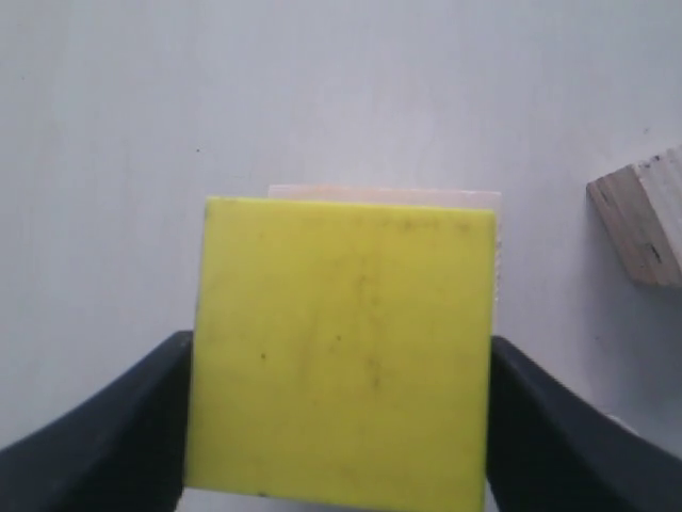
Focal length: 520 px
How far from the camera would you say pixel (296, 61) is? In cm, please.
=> 26.8 cm
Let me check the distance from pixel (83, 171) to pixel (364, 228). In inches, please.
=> 9.0 in
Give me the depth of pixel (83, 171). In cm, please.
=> 27.8 cm
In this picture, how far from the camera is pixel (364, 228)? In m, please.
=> 0.099 m
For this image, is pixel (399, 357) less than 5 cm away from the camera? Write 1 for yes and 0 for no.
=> 0
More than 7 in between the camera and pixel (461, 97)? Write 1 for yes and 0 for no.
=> 1
